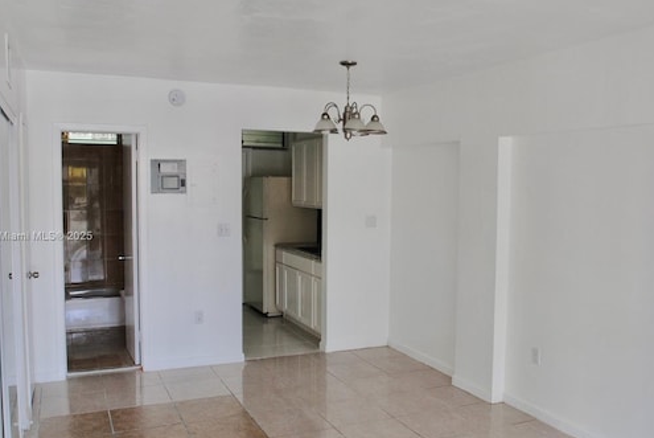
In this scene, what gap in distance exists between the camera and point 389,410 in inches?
174

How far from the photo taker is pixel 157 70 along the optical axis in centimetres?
489

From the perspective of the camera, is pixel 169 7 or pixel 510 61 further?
pixel 510 61

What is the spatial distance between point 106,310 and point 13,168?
3737 mm

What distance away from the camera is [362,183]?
19.8ft

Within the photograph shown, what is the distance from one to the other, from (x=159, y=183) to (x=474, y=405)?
10.4 ft

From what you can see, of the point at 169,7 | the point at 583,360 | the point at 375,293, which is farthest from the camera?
the point at 375,293

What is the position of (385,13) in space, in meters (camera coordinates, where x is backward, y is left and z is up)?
(-3.21, -0.30, 1.07)

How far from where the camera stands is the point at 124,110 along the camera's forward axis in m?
5.17

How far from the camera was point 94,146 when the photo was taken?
700 centimetres

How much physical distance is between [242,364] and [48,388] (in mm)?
1598

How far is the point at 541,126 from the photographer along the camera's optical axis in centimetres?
406

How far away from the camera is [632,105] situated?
3.41m

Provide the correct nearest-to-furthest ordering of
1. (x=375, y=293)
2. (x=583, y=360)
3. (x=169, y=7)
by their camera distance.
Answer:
(x=169, y=7)
(x=583, y=360)
(x=375, y=293)

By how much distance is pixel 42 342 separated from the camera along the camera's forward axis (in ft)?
16.5

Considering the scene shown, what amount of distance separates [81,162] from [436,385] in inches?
183

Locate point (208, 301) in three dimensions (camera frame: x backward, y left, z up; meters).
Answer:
(-5.53, 1.07, -0.74)

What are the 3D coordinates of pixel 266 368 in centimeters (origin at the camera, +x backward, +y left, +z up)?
(-546, 54, -134)

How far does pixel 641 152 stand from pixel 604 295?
887mm

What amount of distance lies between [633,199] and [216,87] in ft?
11.6

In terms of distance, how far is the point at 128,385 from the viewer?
497 cm

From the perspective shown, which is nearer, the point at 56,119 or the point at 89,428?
the point at 89,428

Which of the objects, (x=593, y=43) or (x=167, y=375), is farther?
(x=167, y=375)
